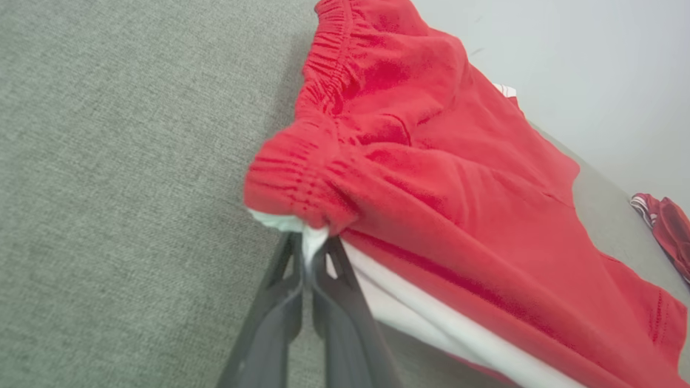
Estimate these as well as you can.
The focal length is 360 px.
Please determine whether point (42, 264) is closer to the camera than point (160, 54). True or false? true
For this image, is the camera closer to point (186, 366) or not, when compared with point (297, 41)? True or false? true
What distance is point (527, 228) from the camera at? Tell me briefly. 0.248 meters, roughly.
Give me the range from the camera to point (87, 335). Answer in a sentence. The camera is 0.094 meters from point (87, 335).
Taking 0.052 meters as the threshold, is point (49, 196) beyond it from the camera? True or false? true
